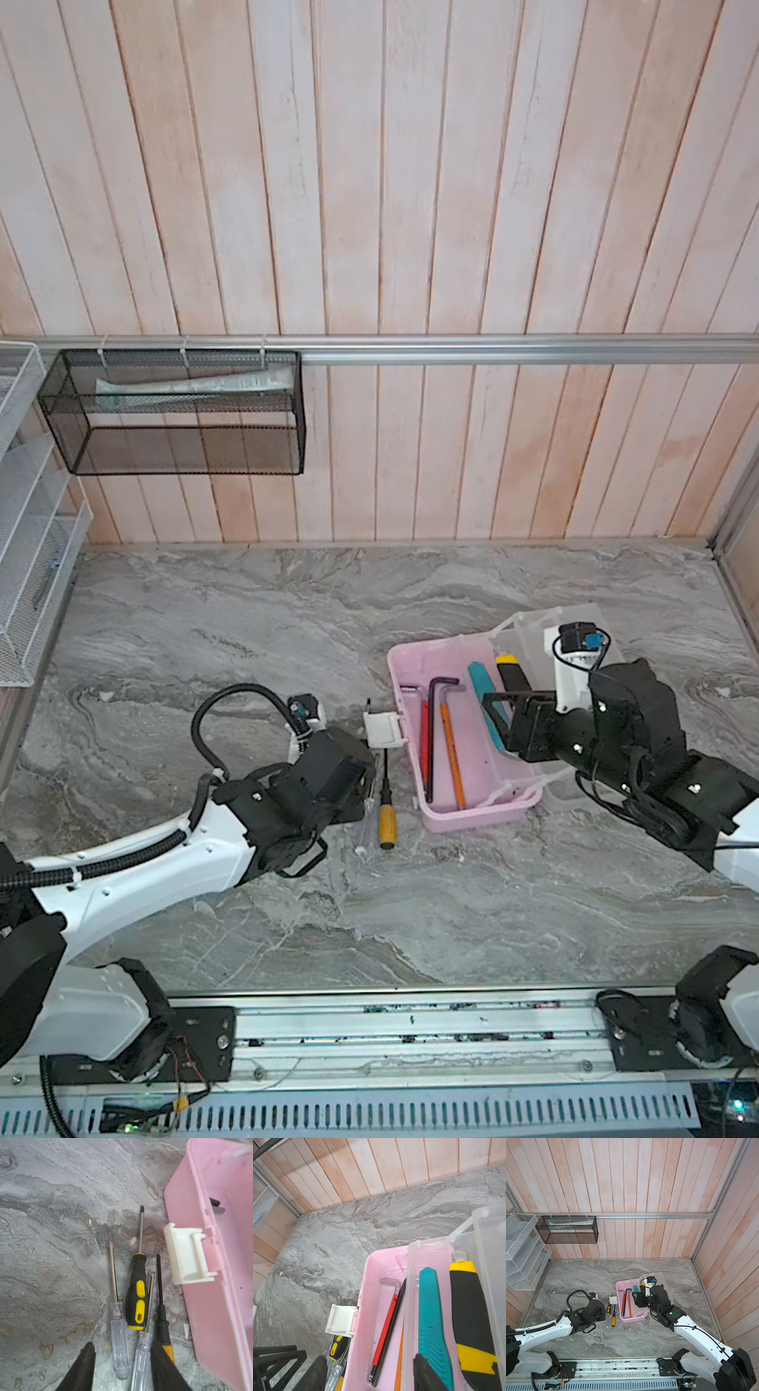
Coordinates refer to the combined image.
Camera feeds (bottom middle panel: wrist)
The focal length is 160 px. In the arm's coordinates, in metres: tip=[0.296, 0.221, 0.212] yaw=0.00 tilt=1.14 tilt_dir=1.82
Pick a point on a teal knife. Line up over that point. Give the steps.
Teal knife: at (432, 1326)
Going straight down, the gripper lands at: (426, 1378)
Gap right in the image ≈ 0.033 m
Gap up in the image ≈ 0.046 m
Image right, in the arm's axes = (cos(yaw), sin(yaw)) = (cos(0.00), sin(0.00)) = (1.000, 0.000)
Image up, in the arm's axes = (-sin(yaw), cos(yaw)) = (0.000, 1.000)
Move = gap right × image right + gap up × image up = 0.033 × (1.000, 0.000) + 0.046 × (0.000, 1.000) = (0.033, 0.046) m
Target = tip + move = (0.296, 0.221) + (0.033, 0.046) = (0.329, 0.267) m
Distance to move = √(0.033² + 0.046²) = 0.057 m
Lined up before the move (within 0.02 m)? 0.057 ≥ 0.02, so no
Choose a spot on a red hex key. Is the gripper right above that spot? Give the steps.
Red hex key: at (386, 1324)
Going straight down, the gripper lands at: (426, 1378)
Gap right in the image ≈ -0.053 m
Gap up in the image ≈ 0.084 m
Image right, in the arm's axes = (cos(yaw), sin(yaw)) = (cos(0.00), sin(0.00)) = (1.000, 0.000)
Image up, in the arm's axes = (-sin(yaw), cos(yaw)) = (0.000, 1.000)
Move = gap right × image right + gap up × image up = -0.053 × (1.000, 0.000) + 0.084 × (0.000, 1.000) = (-0.053, 0.084) m
Target = tip + move = (0.296, 0.221) + (-0.053, 0.084) = (0.243, 0.305) m
Distance to move = √((-0.053)² + 0.084²) = 0.099 m
Lined up (within 0.02 m)? 0.099 ≥ 0.02, so no
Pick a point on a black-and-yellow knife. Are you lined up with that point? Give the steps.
Black-and-yellow knife: at (470, 1326)
Going straight down, the gripper lands at: (426, 1378)
Gap right in the image ≈ 0.071 m
Gap up in the image ≈ 0.039 m
Image right, in the arm's axes = (cos(yaw), sin(yaw)) = (cos(0.00), sin(0.00)) = (1.000, 0.000)
Image up, in the arm's axes = (-sin(yaw), cos(yaw)) = (0.000, 1.000)
Move = gap right × image right + gap up × image up = 0.071 × (1.000, 0.000) + 0.039 × (0.000, 1.000) = (0.071, 0.039) m
Target = tip + move = (0.296, 0.221) + (0.071, 0.039) = (0.367, 0.260) m
Distance to move = √(0.071² + 0.039²) = 0.081 m
Lined up (within 0.02 m)? 0.081 ≥ 0.02, so no
